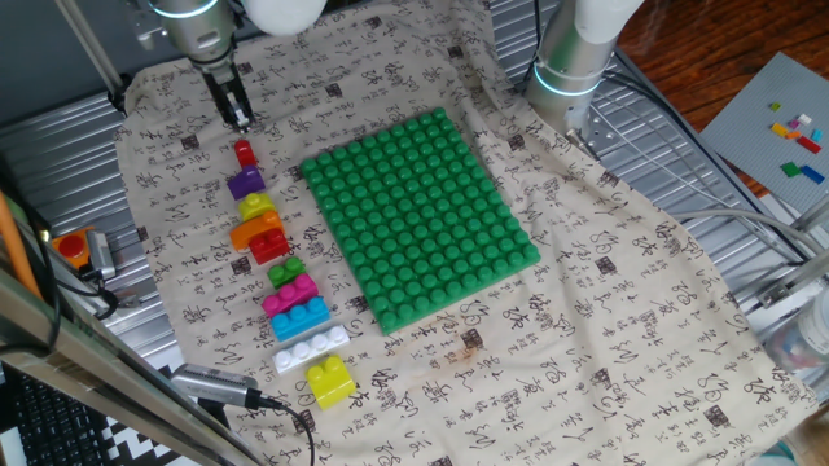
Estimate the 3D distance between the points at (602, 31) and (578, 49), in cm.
5.0
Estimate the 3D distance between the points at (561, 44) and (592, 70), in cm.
7.9
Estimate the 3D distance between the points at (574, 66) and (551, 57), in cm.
4.4
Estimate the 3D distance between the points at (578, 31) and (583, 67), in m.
0.082
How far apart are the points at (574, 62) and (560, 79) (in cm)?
4.8
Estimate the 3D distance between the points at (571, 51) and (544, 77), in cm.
8.9
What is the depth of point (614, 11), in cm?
90.7
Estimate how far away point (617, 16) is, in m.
0.919
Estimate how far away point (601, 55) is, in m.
1.000
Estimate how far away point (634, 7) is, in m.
0.915
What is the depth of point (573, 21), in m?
0.941
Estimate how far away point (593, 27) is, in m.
0.933
